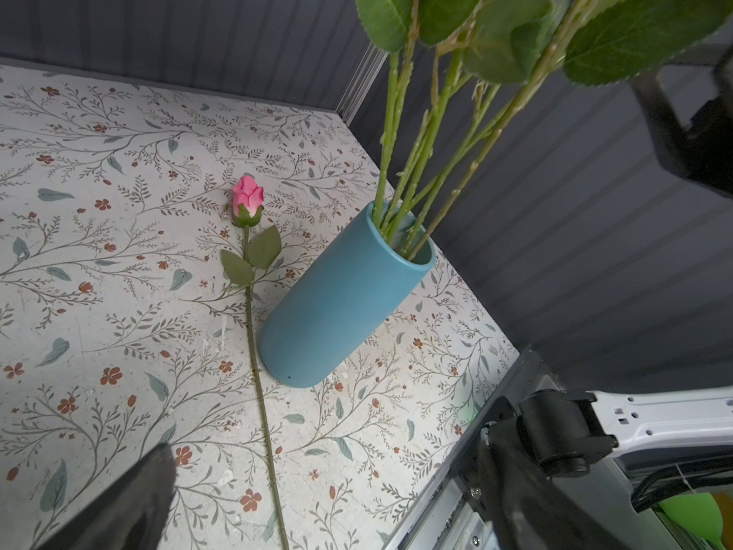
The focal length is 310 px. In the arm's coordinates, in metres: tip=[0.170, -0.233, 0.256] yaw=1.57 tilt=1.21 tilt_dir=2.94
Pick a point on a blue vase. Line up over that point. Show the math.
Blue vase: at (358, 282)
Where the gripper would land: (189, 525)
Offset right in the picture ≈ 0.064 m
Offset up in the picture ≈ 0.138 m
Picture right, in the arm's axes = (cos(yaw), sin(yaw)) = (cos(1.57), sin(1.57)) = (0.001, 1.000)
Picture up, in the arm's axes = (-sin(yaw), cos(yaw)) = (-1.000, 0.001)
Move = offset right × picture right + offset up × picture up = 0.064 × (0.001, 1.000) + 0.138 × (-1.000, 0.001) = (-0.138, 0.064) m
Goal = tip + move = (0.170, -0.233) + (-0.138, 0.064) = (0.032, -0.169) m
Length of the move = √((-0.138)² + 0.064²) = 0.152 m
Lined up before the move (within 0.02 m)? 0.152 ≥ 0.02, so no
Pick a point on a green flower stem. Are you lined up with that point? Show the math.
Green flower stem: at (249, 288)
Where the gripper would land: (189, 525)
Offset right in the picture ≈ 0.012 m
Offset up in the picture ≈ 0.233 m
Picture right, in the arm's axes = (cos(yaw), sin(yaw)) = (cos(1.57), sin(1.57)) = (0.001, 1.000)
Picture up, in the arm's axes = (-sin(yaw), cos(yaw)) = (-1.000, 0.001)
Move = offset right × picture right + offset up × picture up = 0.012 × (0.001, 1.000) + 0.233 × (-1.000, 0.001) = (-0.233, 0.012) m
Goal = tip + move = (0.170, -0.233) + (-0.233, 0.012) = (-0.063, -0.221) m
Length of the move = √((-0.233)² + 0.012²) = 0.233 m
Lined up (within 0.02 m)? 0.233 ≥ 0.02, so no
